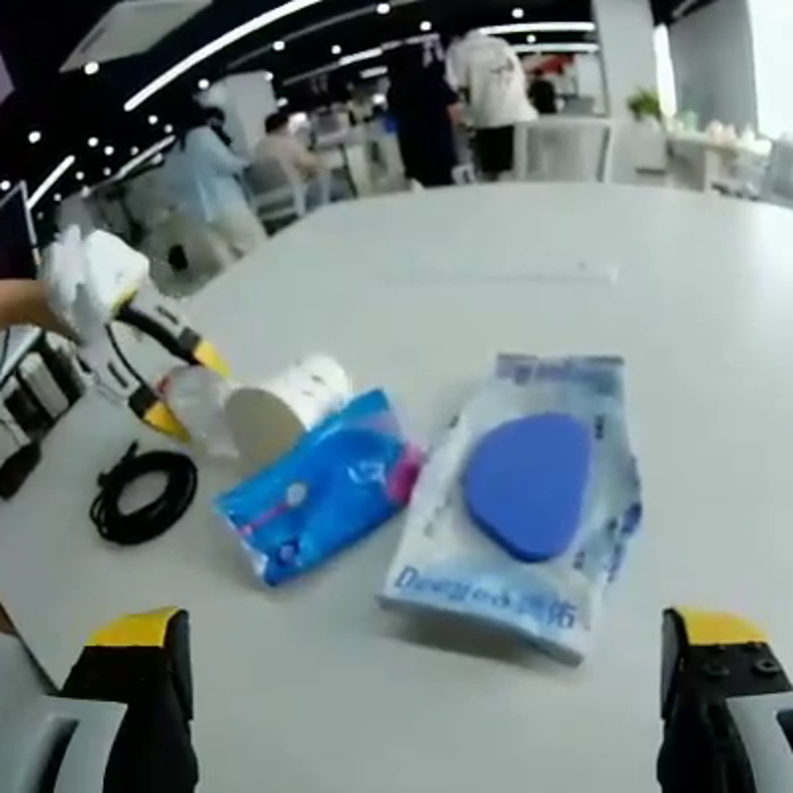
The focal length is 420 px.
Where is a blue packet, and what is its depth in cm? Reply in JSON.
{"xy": [348, 474], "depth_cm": 25.4}
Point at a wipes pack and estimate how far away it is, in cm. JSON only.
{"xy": [450, 569], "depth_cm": 20.2}
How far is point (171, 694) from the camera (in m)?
0.064
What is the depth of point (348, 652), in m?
0.193
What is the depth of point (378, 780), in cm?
14.1
